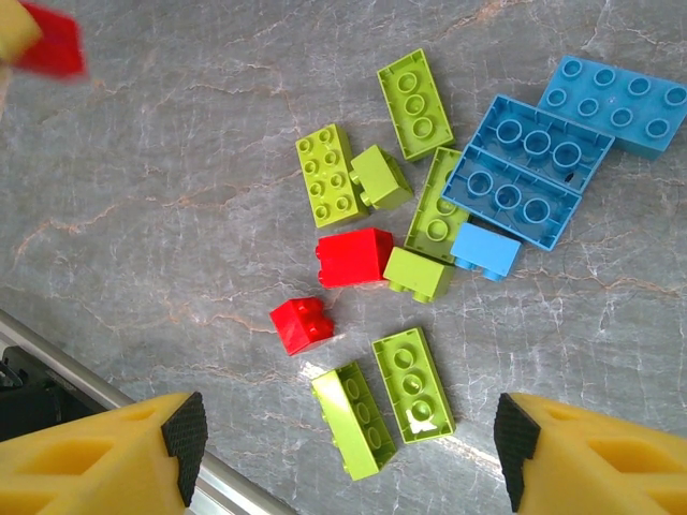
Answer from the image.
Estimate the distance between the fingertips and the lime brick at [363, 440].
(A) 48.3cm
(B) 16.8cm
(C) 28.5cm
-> B
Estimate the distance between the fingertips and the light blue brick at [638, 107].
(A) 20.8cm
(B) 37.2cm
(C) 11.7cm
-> A
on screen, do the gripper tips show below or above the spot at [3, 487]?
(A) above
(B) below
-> A
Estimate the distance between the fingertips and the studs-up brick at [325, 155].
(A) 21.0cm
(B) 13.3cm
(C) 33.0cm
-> A
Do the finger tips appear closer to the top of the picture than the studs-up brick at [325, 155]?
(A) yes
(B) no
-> B
